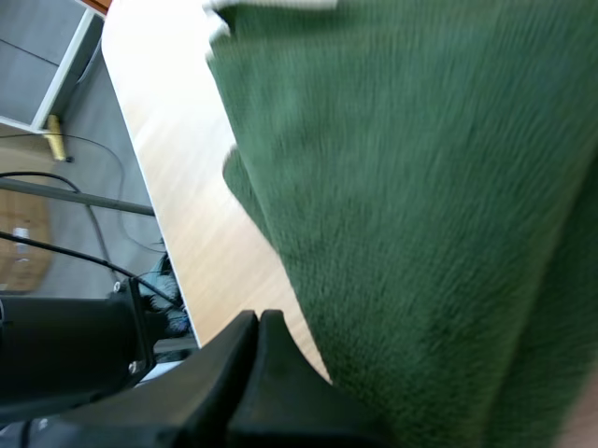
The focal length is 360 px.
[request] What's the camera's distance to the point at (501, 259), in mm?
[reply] 111 mm.
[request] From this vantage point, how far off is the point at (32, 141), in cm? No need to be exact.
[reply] About 239 cm.
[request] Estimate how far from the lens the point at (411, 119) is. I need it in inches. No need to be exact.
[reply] About 5 in from the camera.
